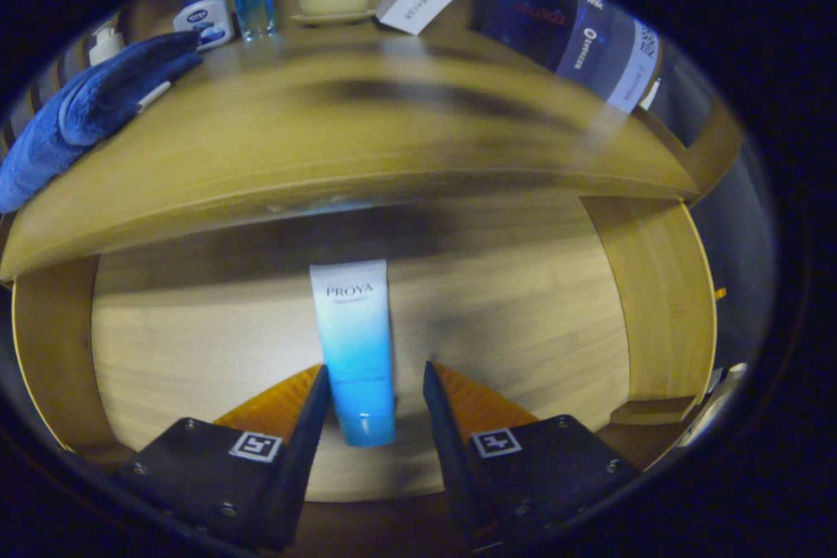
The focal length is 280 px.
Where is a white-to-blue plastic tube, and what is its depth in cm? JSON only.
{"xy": [355, 348], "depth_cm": 14.7}
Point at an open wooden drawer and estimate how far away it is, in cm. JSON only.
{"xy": [170, 348], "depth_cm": 15.4}
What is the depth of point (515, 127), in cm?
7.8
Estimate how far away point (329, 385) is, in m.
0.142
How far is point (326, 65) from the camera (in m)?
0.096
